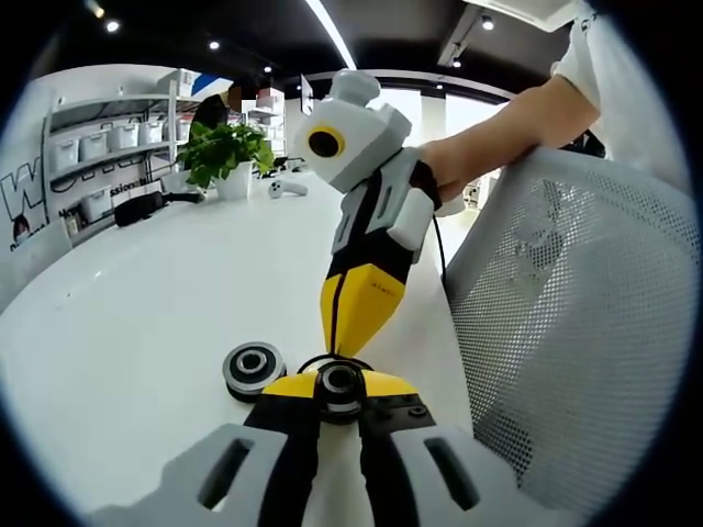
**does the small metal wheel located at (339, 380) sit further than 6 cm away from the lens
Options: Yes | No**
Yes

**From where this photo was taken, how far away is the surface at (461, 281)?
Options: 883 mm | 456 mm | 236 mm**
236 mm

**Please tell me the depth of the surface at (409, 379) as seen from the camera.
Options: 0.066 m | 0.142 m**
0.142 m

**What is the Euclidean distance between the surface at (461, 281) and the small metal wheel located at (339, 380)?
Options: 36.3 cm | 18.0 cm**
18.0 cm

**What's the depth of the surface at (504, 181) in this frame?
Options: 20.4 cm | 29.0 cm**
20.4 cm

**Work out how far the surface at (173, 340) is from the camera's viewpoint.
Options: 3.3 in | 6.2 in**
6.2 in

